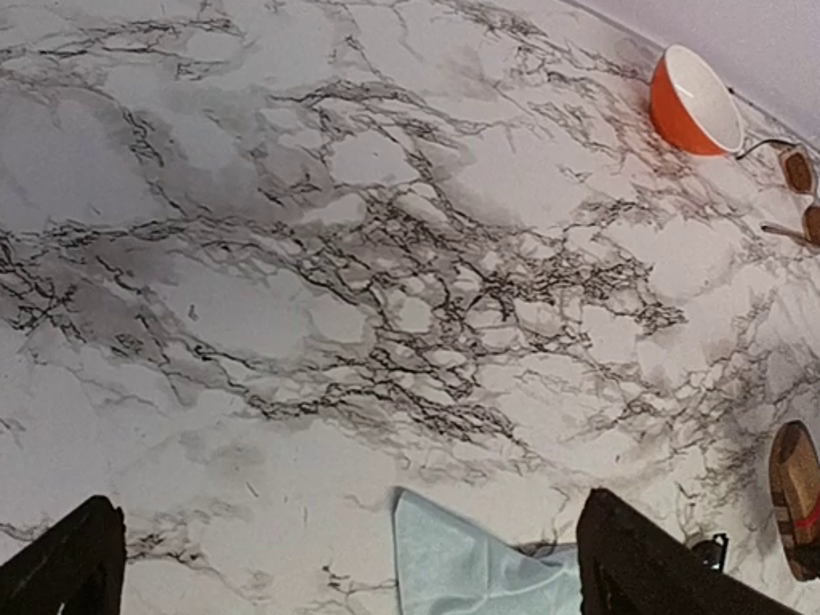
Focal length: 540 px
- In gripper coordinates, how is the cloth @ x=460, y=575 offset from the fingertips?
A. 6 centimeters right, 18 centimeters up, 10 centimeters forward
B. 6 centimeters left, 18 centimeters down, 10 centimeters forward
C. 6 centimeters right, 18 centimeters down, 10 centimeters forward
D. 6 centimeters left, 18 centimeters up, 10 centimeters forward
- C.
